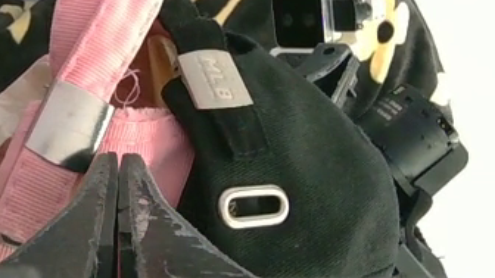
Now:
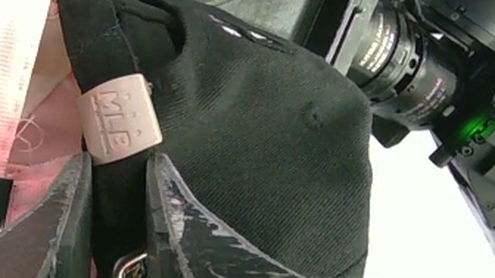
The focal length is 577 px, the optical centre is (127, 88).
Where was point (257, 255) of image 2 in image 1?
on the gripper
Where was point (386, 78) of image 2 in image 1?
hidden
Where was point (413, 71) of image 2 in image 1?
hidden
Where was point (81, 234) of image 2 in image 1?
on the gripper
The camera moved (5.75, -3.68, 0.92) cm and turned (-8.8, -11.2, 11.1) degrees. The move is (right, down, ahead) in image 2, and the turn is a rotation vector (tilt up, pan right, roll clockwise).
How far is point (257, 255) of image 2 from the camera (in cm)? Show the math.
Same point in image 1: it moves with the camera, so can't triangulate
Estimated depth ≈ 8.1 cm
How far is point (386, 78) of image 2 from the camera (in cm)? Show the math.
Same point in image 1: hidden, so can't triangulate
Estimated depth ≈ 30.6 cm
